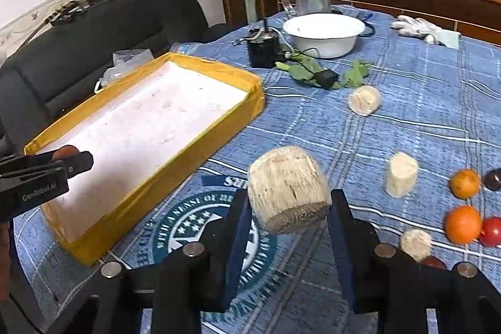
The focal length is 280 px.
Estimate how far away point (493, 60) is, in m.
0.454
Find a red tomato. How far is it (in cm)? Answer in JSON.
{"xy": [495, 228], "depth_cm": 18.3}
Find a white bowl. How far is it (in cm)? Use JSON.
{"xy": [332, 26], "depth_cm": 53.4}
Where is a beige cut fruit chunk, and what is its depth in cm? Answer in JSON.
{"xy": [289, 194], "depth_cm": 10.5}
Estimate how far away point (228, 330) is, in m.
0.167
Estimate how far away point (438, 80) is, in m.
0.409
